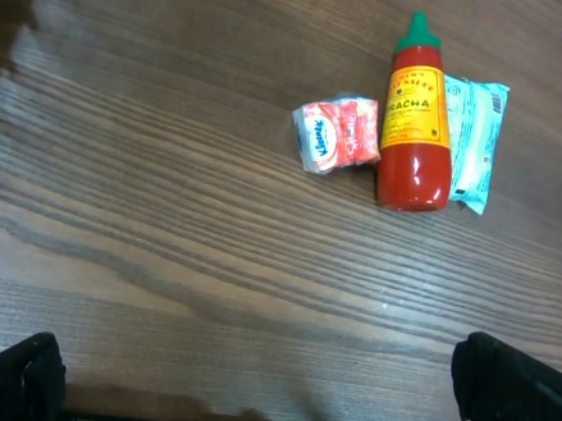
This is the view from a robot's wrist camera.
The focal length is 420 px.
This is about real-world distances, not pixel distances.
(1) Estimate the distance that separates pixel [24, 277] and pixel [46, 393].
Solution: I'd say 9.4 in.
(2) What's the additional depth of pixel [83, 56] compared with pixel [46, 393]?
Solution: Depth difference is 8.3 in.
(3) Out of pixel [444, 50] and pixel [39, 374], which one is the farther away?
Solution: Pixel [444, 50] is further away.
(4) Along the viewing direction, how far away is pixel [141, 177]?
Solution: The camera is 12.4 in from pixel [141, 177].
(5) closest to cam between pixel [211, 278] and pixel [24, 277]?
Solution: Pixel [24, 277].
(6) What's the as-the-crow-flies distance from pixel [211, 278] to pixel [444, 50]?
Solution: Around 12.5 in.
(7) Estimate the true distance between pixel [141, 177] and pixel [39, 374].
Solution: approx 9.6 in
